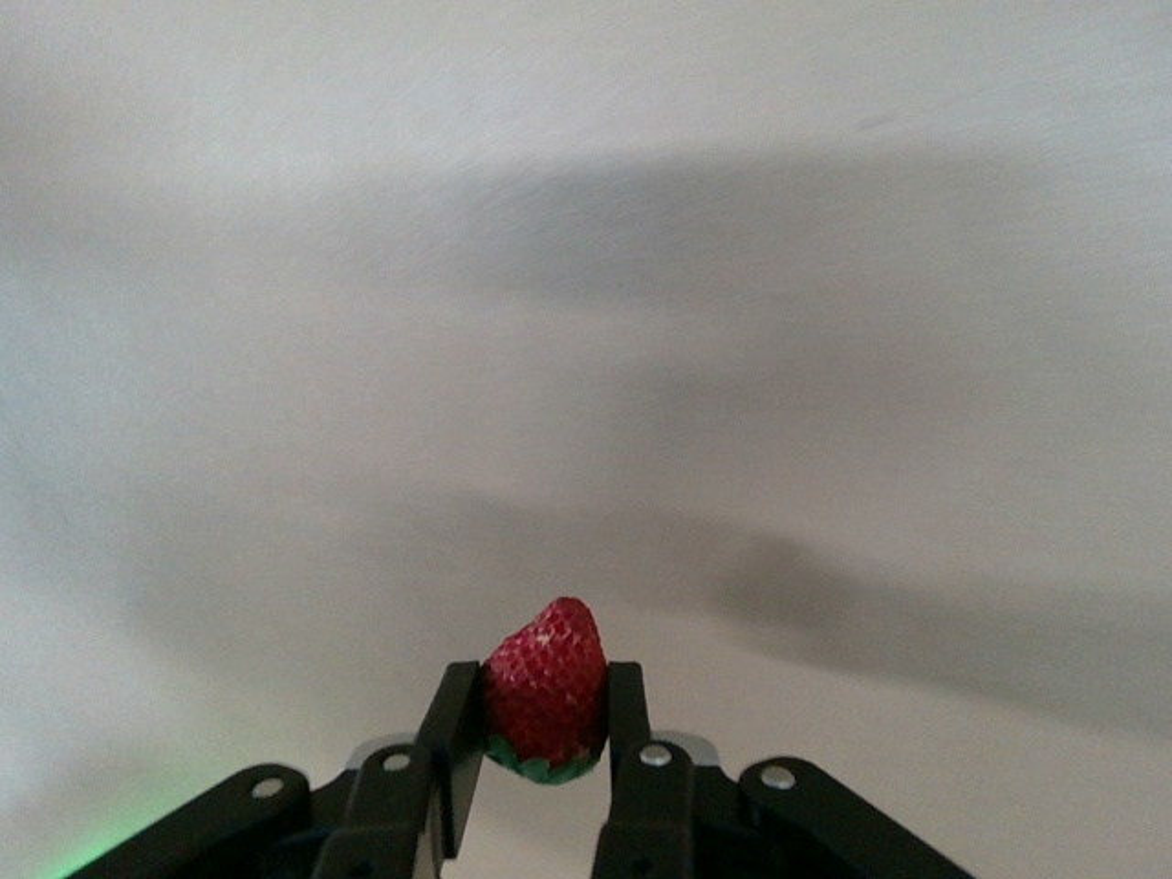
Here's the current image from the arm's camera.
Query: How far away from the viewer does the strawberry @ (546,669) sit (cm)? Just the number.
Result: 14.0
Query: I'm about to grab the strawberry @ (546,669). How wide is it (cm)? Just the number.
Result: 2.5
